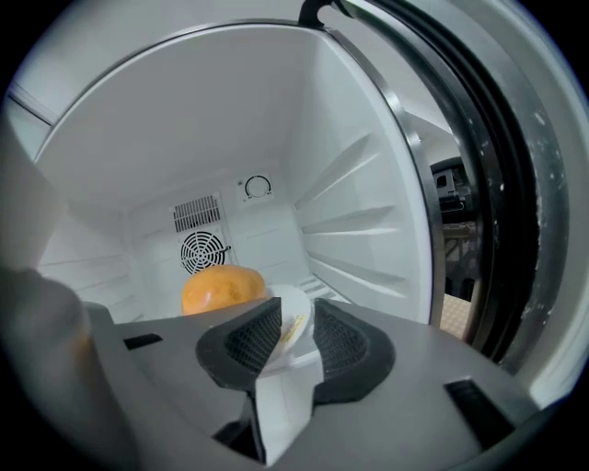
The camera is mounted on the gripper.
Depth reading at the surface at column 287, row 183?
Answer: 0.232m
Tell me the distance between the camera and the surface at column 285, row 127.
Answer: 0.150m
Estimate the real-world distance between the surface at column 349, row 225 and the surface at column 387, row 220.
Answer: 0.038m
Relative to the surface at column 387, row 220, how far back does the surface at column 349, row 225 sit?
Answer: 0.036m
